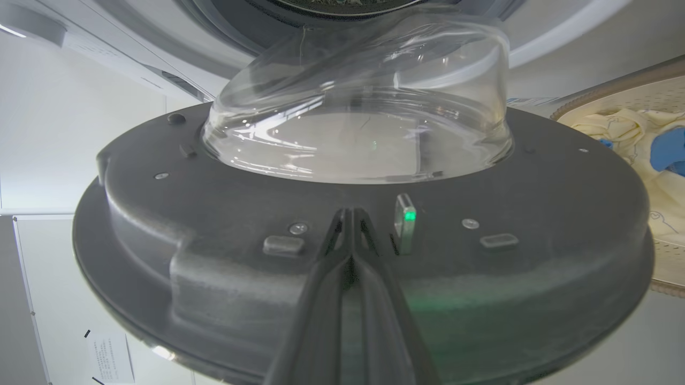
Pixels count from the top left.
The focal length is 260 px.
1. Distance of the surface at (159, 29) relative to the surface at (112, 34)? Give it in cm. A rough figure will do.
5
2. Distance of the surface at (180, 87) relative to the surface at (570, 22)? Give it in cm. A rough figure will do.
51
3. Distance of the surface at (146, 70) relative to the surface at (562, 56)? Give it in cm. A rough figure will do.
53
4. Let me know the depth of the surface at (562, 56). Give it in cm. A rough figure will do.
28
5. What distance is the surface at (576, 31) from the camera at? Give it in cm. A rough figure will do.
24
6. Where along the depth axis is the surface at (112, 34), counting from the camera? Give it in cm. A rough figure will do.
26
7. 83 centimetres — is the surface at (146, 70) closer than that to the camera? Write 1 for yes and 0 for no.
1
